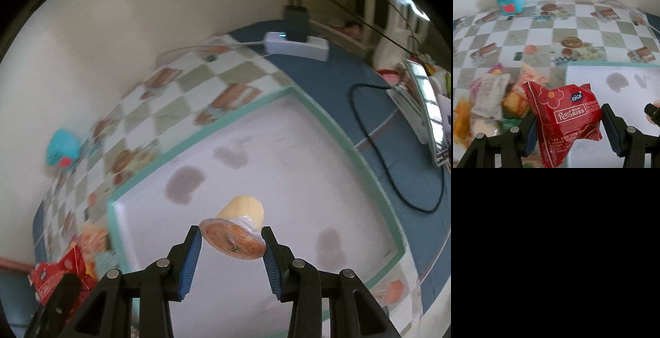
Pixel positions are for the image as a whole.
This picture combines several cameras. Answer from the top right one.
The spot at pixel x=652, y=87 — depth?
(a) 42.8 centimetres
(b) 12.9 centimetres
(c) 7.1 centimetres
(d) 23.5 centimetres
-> d
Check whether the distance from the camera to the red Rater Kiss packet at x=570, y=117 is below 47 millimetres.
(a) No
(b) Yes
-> a
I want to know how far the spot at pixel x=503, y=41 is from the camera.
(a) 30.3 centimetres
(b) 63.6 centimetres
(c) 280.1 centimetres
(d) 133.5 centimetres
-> a
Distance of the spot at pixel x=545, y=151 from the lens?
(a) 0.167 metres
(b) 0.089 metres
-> b
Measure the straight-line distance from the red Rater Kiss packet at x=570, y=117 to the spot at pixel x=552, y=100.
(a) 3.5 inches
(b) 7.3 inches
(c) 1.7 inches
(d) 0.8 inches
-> d
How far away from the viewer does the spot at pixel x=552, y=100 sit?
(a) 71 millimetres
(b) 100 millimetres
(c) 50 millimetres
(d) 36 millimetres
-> b
